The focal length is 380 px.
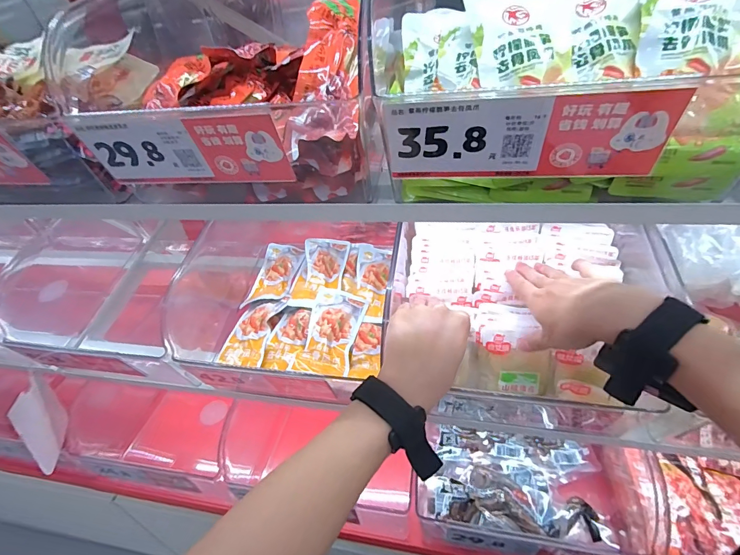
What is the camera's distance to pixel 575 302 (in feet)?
1.00

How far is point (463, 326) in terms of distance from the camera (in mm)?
342

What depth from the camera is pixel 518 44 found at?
270mm

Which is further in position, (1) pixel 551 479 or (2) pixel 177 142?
(1) pixel 551 479

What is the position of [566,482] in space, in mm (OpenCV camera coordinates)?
(256, 268, 508)

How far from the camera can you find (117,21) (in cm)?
59.3

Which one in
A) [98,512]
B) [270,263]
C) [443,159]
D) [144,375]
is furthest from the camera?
[98,512]

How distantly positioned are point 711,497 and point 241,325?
23.84 inches

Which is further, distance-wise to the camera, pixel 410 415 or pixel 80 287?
pixel 80 287

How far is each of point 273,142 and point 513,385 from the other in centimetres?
33.2

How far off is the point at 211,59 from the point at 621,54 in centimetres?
35.0

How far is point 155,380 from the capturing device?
0.51 m

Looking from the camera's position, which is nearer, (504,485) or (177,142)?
(177,142)

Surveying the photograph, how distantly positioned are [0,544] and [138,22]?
5.500 ft

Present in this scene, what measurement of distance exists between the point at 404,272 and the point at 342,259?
13.7 centimetres

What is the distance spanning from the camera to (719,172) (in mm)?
248

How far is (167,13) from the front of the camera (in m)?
0.69

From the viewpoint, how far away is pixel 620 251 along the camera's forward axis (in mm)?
432

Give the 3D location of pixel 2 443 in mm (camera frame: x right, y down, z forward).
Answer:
(-643, 289, 661)

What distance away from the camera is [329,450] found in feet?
0.88

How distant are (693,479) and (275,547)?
502 mm

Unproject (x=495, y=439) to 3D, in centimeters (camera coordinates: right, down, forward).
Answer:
(18.0, 23.3, 55.5)

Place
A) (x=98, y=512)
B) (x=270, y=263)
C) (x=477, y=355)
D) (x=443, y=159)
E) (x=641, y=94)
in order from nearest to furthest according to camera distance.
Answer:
(x=641, y=94) < (x=443, y=159) < (x=477, y=355) < (x=270, y=263) < (x=98, y=512)
